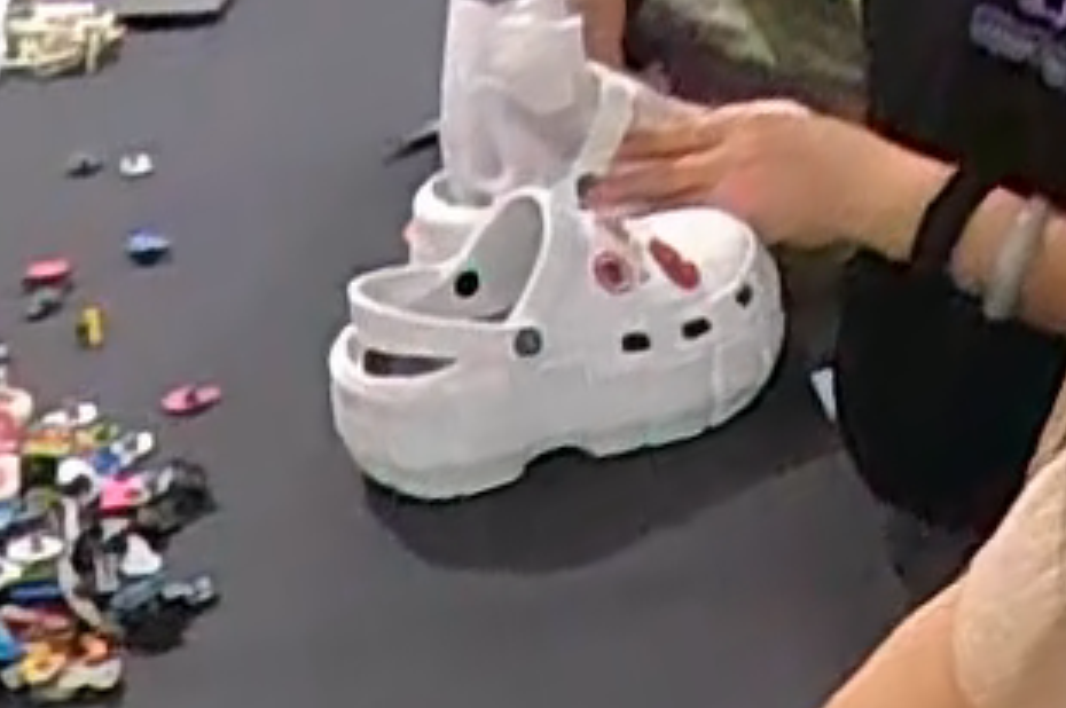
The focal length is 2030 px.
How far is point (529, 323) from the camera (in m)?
1.016
